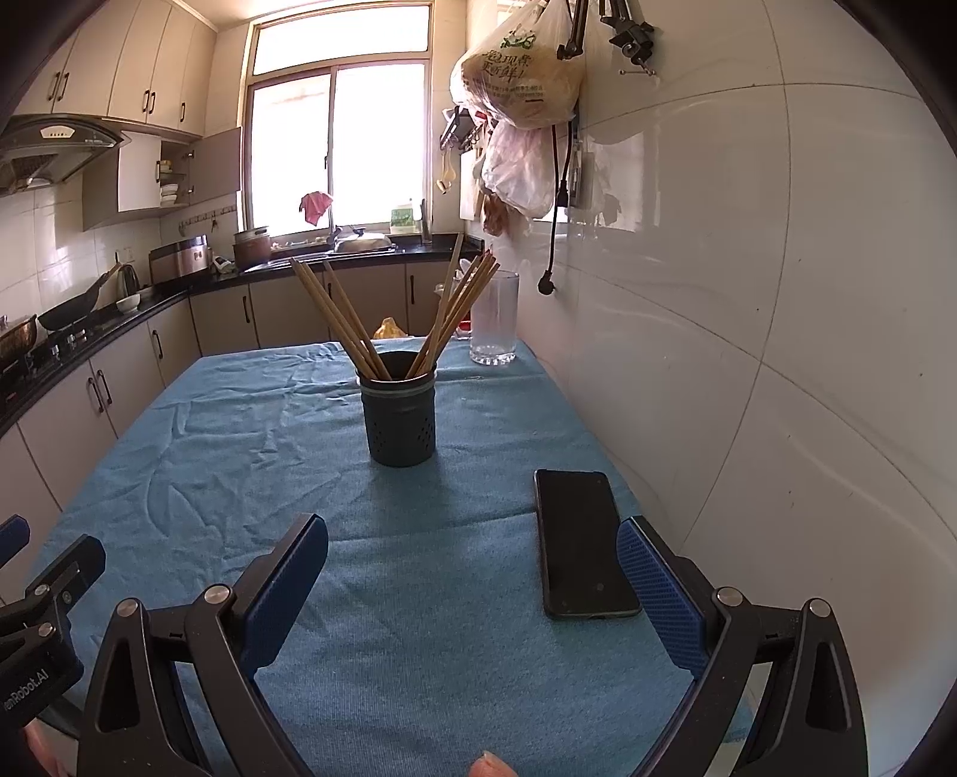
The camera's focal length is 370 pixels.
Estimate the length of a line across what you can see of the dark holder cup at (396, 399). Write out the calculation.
Physical span: about 12.5 cm
Edges: (396, 351), (396, 467)
Apparent span = 467 - 351 = 116 px
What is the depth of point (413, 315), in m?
1.604
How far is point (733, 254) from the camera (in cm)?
29.2
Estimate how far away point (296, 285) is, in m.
1.437
